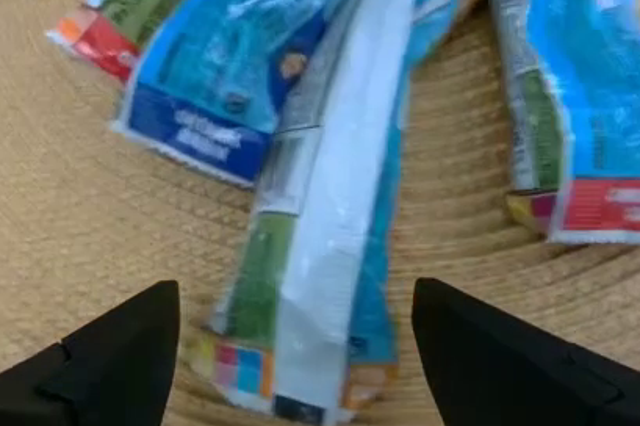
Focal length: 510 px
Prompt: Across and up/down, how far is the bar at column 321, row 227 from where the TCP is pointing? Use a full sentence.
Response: For a straight-on approach to the bar at column 321, row 227, shift the end effector 0.3 centimetres to the right and 1.9 centimetres up.

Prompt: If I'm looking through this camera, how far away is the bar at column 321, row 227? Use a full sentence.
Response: From the viewpoint of this photo, the bar at column 321, row 227 is 10.0 centimetres away.

